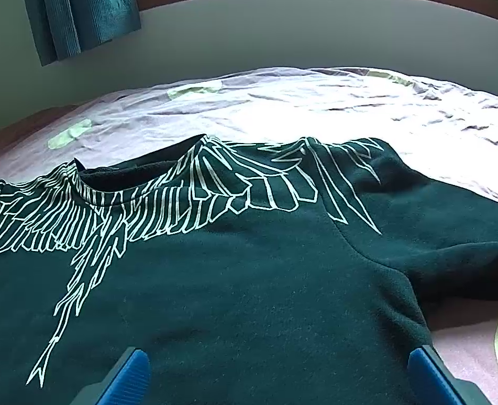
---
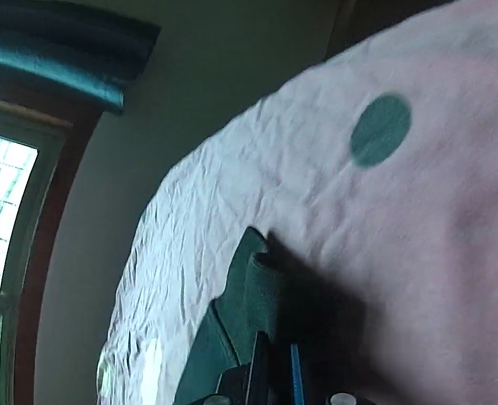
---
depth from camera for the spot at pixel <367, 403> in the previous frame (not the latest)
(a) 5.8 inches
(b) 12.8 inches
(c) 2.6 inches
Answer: a
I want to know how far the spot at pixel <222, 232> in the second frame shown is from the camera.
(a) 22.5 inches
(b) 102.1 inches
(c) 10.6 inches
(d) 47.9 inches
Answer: c
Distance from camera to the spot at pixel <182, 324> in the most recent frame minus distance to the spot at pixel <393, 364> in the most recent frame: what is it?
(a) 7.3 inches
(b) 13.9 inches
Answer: a
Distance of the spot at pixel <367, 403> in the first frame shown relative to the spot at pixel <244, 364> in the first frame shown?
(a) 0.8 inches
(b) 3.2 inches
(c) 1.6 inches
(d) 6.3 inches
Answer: b
